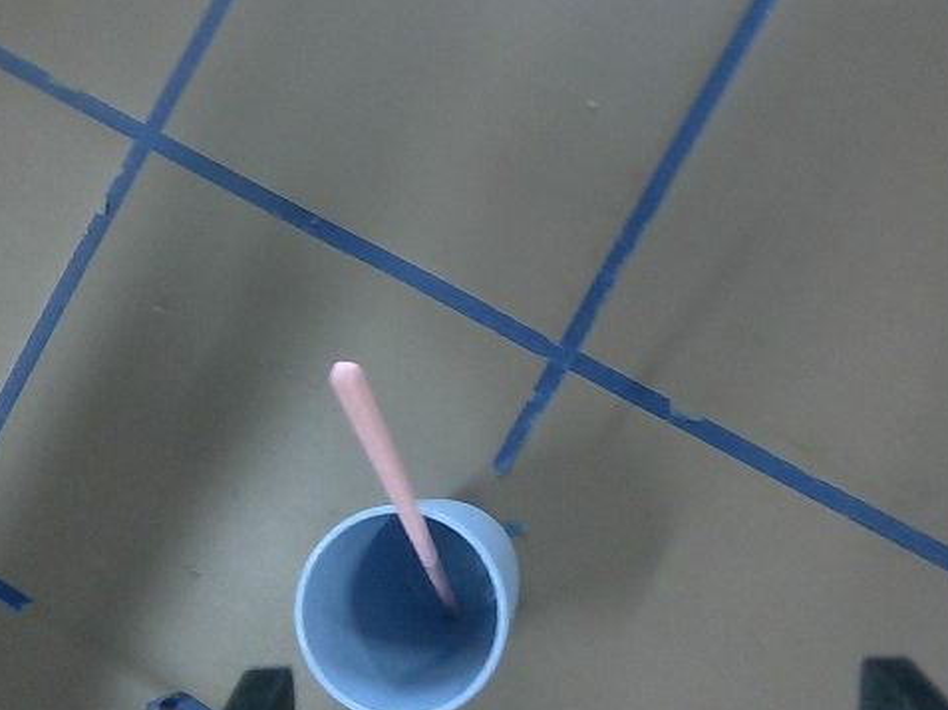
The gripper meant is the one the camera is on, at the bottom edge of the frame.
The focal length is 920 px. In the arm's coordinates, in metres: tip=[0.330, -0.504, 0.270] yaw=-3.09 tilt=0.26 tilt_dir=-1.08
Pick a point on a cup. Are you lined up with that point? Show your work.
Cup: pixel (382, 645)
Where the gripper would land: (601, 543)
Error right in the picture: about -0.092 m
Error up in the picture: about -0.036 m
Picture right, in the arm's axes = (cos(yaw), sin(yaw)) = (cos(-3.09), sin(-3.09)) = (-0.999, -0.052)
Picture up, in the arm's axes = (-sin(yaw), cos(yaw)) = (0.052, -0.999)
Move = error right * picture right + error up * picture up = -0.092 * (-0.999, -0.052) + (-0.036) * (0.052, -0.999) = (0.090, 0.041) m
Target = tip + move = (0.330, -0.504) + (0.090, 0.041) = (0.420, -0.463) m
Distance to move = sqrt(0.090^2 + 0.041^2) = 0.099 m
Lined up (within 0.02 m)? 0.099 >= 0.02, so no
